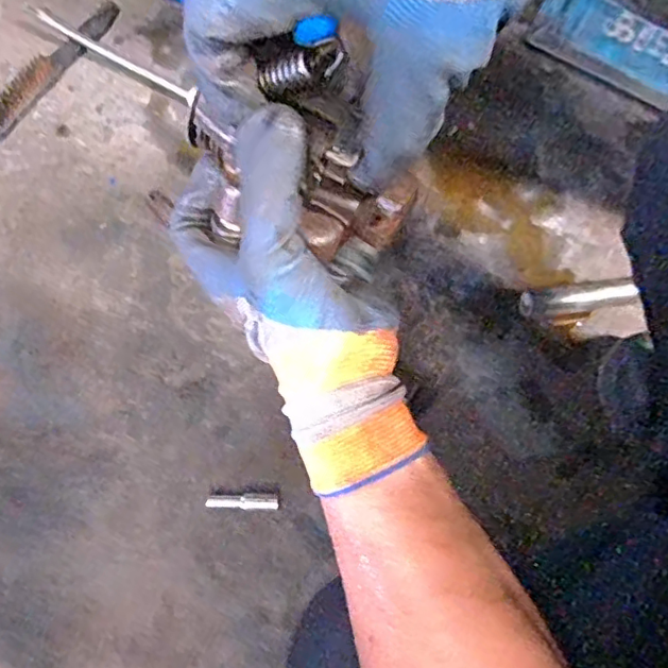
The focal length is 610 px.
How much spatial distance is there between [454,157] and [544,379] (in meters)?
0.316

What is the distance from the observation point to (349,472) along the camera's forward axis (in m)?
0.269

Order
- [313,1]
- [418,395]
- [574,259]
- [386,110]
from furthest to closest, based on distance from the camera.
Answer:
1. [574,259]
2. [418,395]
3. [386,110]
4. [313,1]

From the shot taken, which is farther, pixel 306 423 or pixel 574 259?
pixel 574 259

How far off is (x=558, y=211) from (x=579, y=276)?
9.4cm

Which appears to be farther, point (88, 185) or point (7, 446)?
point (88, 185)

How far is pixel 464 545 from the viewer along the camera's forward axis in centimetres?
27.6

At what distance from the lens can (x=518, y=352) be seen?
0.766 m

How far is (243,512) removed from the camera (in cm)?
64.4

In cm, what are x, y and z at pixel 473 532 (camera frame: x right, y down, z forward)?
(6.3, 9.3, 28.5)

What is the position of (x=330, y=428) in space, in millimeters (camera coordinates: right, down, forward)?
(-3, 44, 273)

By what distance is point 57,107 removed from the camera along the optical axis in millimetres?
831

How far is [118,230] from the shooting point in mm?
768

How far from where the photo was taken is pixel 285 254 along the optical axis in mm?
254

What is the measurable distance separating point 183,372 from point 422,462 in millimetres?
469

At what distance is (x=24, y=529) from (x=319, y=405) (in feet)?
1.677

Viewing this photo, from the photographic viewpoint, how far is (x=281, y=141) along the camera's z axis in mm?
247

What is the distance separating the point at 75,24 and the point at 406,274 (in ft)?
1.970

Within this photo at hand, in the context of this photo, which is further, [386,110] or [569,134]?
[569,134]

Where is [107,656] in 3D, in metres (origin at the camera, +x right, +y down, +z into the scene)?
(-0.238, 0.343, 0.580)

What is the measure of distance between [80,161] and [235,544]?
1.782ft

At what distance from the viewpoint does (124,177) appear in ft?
2.603

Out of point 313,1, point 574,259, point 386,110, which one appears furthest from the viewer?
point 574,259
